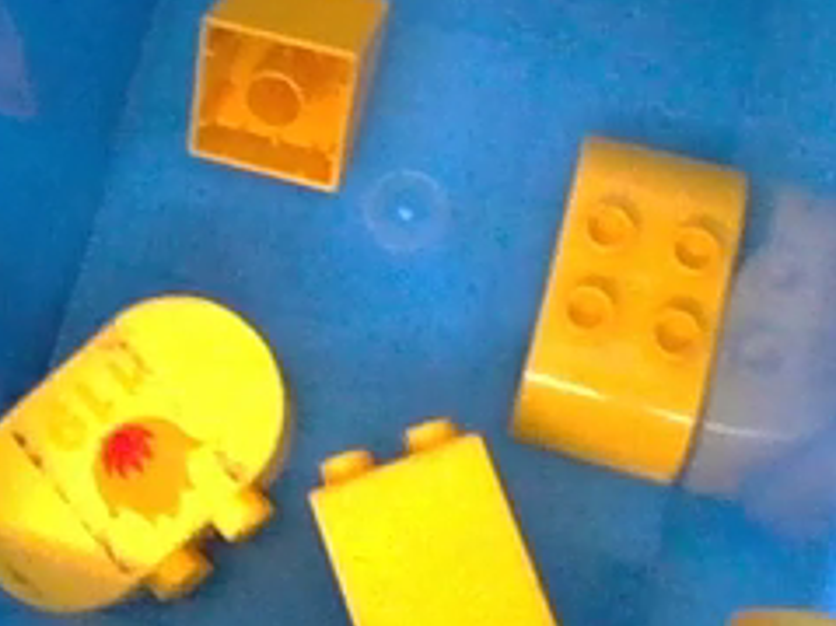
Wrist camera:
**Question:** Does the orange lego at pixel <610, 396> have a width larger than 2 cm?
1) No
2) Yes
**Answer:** 2

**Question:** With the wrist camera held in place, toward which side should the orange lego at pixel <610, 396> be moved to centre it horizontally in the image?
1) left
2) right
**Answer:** 1

